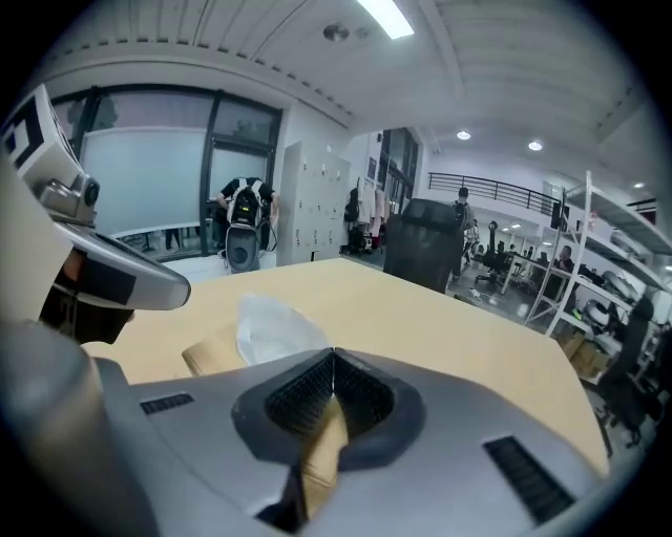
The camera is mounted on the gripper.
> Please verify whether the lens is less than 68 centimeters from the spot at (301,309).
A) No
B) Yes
B)
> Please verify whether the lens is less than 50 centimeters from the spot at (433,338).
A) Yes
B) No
A)
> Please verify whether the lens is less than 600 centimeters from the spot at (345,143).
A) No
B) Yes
B)
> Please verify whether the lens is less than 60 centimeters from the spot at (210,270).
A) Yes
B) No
B)
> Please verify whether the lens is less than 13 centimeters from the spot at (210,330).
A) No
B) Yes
A)
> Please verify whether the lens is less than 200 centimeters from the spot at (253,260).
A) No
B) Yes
B)
